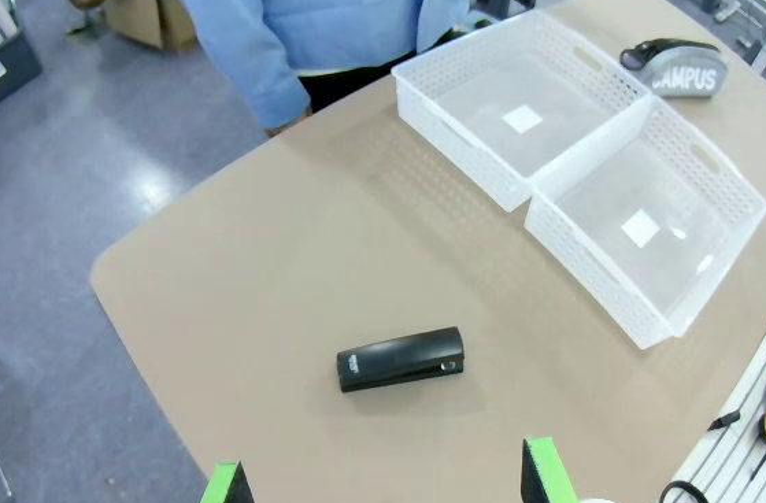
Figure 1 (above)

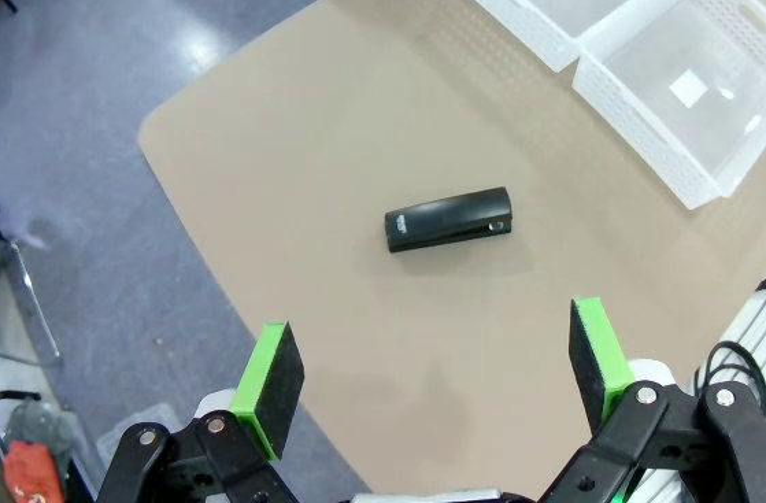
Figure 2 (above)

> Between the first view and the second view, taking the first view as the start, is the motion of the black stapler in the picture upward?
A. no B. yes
B
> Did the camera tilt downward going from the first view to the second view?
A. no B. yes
B
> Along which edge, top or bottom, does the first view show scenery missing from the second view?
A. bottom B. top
B
